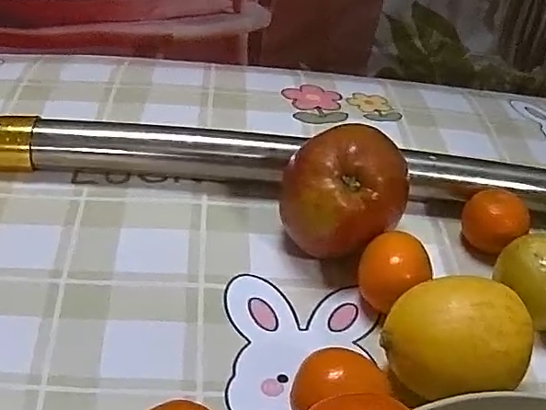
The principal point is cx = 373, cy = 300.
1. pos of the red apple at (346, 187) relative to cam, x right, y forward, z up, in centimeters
(-0.4, 30.6, 4.7)
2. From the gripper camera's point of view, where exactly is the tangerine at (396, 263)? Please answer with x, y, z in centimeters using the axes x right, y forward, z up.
(1.9, 30.8, 1.3)
